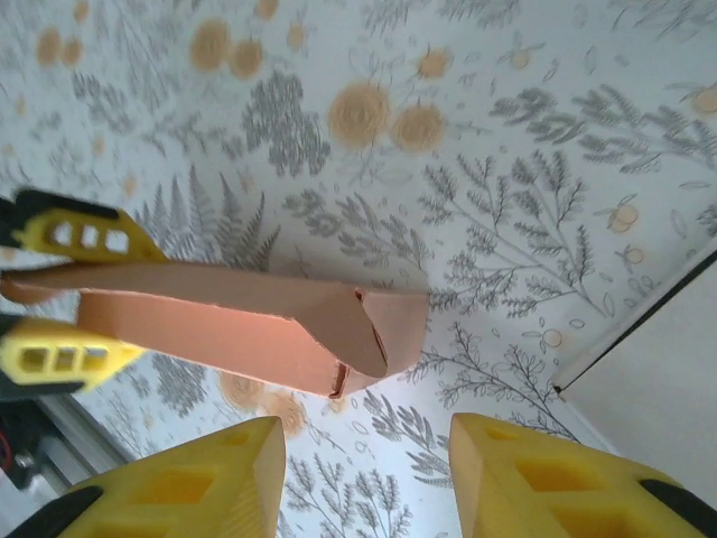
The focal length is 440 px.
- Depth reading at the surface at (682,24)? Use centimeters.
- 20.3 cm
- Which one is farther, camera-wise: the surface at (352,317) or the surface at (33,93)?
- the surface at (33,93)
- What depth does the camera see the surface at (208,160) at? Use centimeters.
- 32.7 cm
